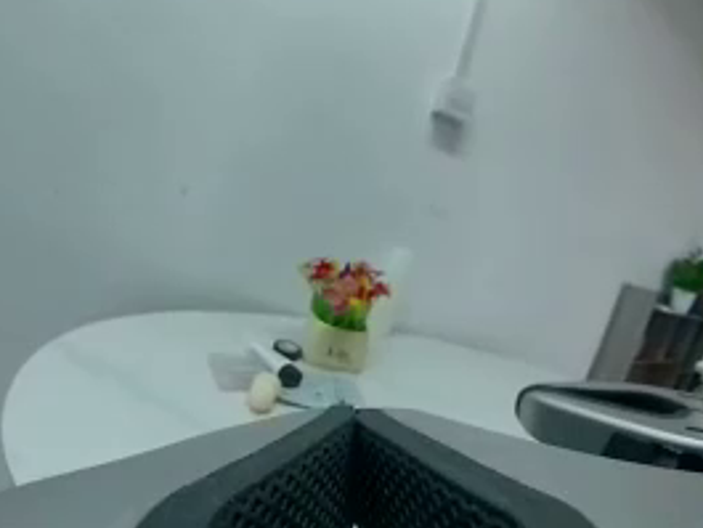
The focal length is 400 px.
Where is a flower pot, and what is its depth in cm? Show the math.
Location: (338, 348)
Edges: (305, 340), (367, 355)
Apparent size = sqrt((367 - 305)**2 + (355 - 340)**2) = 64 px
True size ~ 11.3 cm
Distance = focal length * true size / apparent size = 400 * 11.3 / 64 = 70.6 cm
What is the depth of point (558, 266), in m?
1.133
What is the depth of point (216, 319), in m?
0.721
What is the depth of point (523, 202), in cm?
104.1
